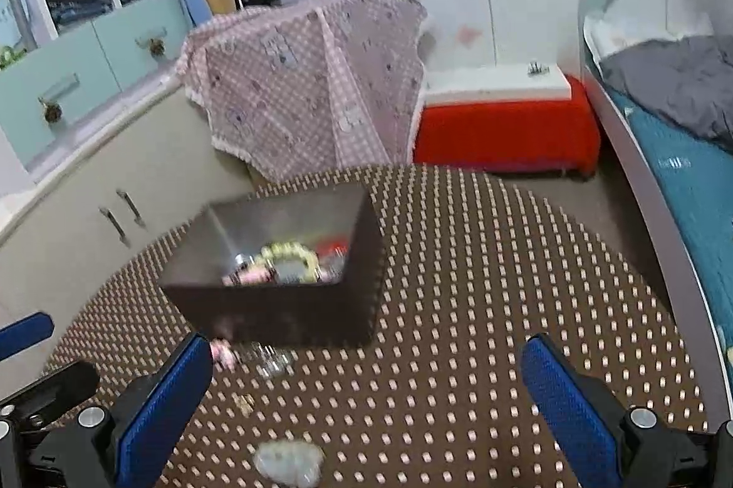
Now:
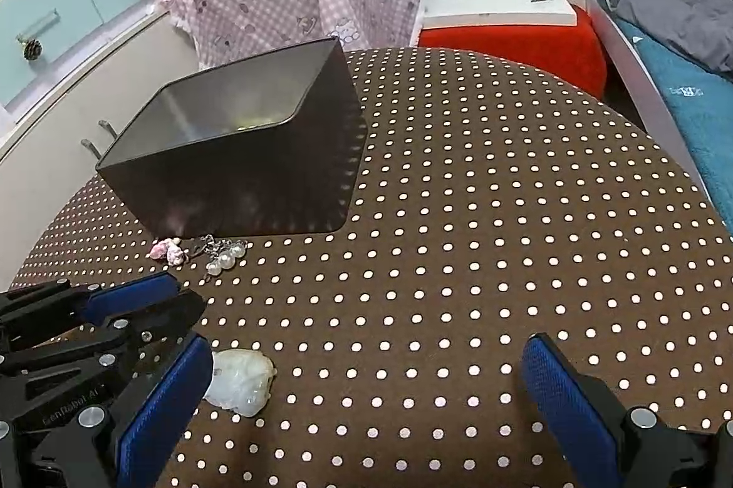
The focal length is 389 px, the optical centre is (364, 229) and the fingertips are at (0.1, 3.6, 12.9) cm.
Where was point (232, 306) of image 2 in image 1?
[285, 407]
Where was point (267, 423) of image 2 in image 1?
out of view
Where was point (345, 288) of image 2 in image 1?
[376, 394]
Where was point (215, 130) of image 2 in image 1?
[255, 248]
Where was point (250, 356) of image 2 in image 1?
[304, 446]
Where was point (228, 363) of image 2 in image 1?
[287, 451]
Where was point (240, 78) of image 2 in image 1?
[279, 208]
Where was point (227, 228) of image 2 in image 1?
[271, 337]
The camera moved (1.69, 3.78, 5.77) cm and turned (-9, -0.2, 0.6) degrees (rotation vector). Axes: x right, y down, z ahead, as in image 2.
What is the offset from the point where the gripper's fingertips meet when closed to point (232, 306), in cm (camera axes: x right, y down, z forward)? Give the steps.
Match in image 1: (285, 407)
Lens distortion: significant, but it mostly cancels in the depth
Without the rotation = (285, 407) rotated by (9, 0.2, -0.6) degrees = (292, 338)
Parallax in x = 292 - 232 = 60 px
Pixels from centre = 292 - 364 = -72 px
Depth = (focal length * move right - pixels from centre * move ahead) / parallax = (389 * 1.69 - (-72) * 5.77) / 60 = (657.41 - (-415.44)) / 60 = 1072.85 / 60 = 17.9 cm
Right of the camera ~ -6.4 cm
Down from the camera ~ 3.8 cm
From the fingertips = (right, down, depth) - fingertips = (-6.4, 3.8, 17.9) - (0.1, 3.6, 12.9) = (-6.5, 0.2, 5.0) cm
Is that point where the fingertips would close? no
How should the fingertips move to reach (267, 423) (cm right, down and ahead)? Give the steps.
Match in image 1: out of view, so can't triangulate
Depth ~ 14.0 cm
Right of the camera ~ -4.0 cm
Down from the camera ~ 7.9 cm
From the fingertips = (right, down, depth) - fingertips = (-4.0, 7.9, 14.0) - (0.1, 3.6, 12.9) = (-4.1, 4.3, 1.1) cm
Is that point where the fingertips would close? no
